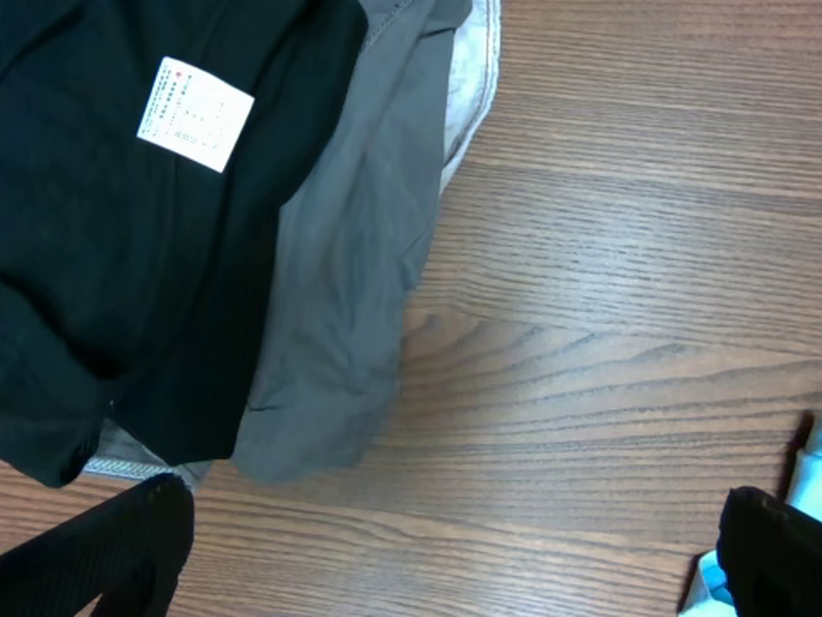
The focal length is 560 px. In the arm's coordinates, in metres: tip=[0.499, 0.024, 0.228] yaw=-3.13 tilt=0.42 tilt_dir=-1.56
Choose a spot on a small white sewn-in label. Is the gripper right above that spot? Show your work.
Small white sewn-in label: at (196, 108)
Going straight down, the gripper lands at: (458, 354)
Error right in the image ~ -0.082 m
Error up in the image ~ 0.093 m
Image right, in the arm's axes = (cos(yaw), sin(yaw)) = (cos(-3.13), sin(-3.13)) = (-1.000, -0.012)
Image up, in the arm's axes = (-sin(yaw), cos(yaw)) = (0.012, -1.000)
Move = error right * image right + error up * image up = -0.082 * (-1.000, -0.012) + 0.093 * (0.012, -1.000) = (0.083, -0.092) m
Goal = tip + move = (0.499, 0.024) + (0.083, -0.092) = (0.582, -0.068) m
Distance to move = sqrt(0.083**2 + (-0.092)**2) = 0.124 m
Lined up (within 0.02 m)? 0.124 >= 0.02, so no
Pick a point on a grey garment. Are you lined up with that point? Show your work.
Grey garment: at (357, 223)
Going straight down, the gripper lands at: (458, 354)
Error right in the image ~ -0.043 m
Error up in the image ~ 0.066 m
Image right, in the arm's axes = (cos(yaw), sin(yaw)) = (cos(-3.13), sin(-3.13)) = (-1.000, -0.012)
Image up, in the arm's axes = (-sin(yaw), cos(yaw)) = (0.012, -1.000)
Move = error right * image right + error up * image up = -0.043 * (-1.000, -0.012) + 0.066 * (0.012, -1.000) = (0.044, -0.065) m
Goal = tip + move = (0.499, 0.024) + (0.044, -0.065) = (0.543, -0.041) m
Distance to move = sqrt(0.044**2 + (-0.065)**2) = 0.078 m
Lined up (within 0.02 m)? 0.078 >= 0.02, so no
